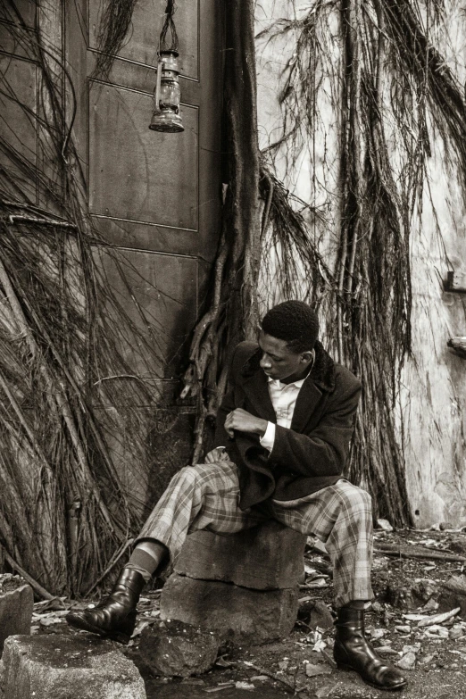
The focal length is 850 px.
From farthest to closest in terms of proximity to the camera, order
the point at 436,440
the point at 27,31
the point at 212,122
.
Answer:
the point at 436,440 > the point at 212,122 > the point at 27,31

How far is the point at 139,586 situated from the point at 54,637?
37 centimetres

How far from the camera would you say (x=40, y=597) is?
433cm

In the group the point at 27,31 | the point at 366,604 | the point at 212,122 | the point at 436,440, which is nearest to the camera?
the point at 366,604

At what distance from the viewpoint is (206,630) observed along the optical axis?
3869 mm

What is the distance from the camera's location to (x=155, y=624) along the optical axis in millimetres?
3832

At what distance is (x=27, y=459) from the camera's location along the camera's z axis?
436 centimetres

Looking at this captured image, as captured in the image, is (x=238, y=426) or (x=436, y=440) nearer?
(x=238, y=426)

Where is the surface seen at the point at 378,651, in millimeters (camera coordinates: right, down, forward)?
(675, 1395, 3947)

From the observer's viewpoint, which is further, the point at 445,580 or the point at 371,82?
the point at 371,82

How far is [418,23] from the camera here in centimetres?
653

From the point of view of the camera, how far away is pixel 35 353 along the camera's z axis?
4445mm

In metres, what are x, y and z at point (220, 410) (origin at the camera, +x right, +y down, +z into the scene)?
(-0.06, 0.30, 4.19)

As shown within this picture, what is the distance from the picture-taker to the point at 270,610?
4.04 metres

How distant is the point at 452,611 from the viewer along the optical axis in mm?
4516

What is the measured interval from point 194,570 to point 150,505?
965 mm

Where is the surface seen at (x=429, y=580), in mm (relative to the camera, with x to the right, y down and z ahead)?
(1111, 1305, 4820)

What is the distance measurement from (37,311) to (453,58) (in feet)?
13.9

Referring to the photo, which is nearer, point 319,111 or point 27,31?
point 27,31

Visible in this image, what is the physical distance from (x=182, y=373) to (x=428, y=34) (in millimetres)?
3486

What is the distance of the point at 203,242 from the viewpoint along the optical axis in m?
5.39

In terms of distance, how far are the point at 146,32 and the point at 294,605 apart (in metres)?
3.38

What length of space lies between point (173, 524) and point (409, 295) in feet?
11.1
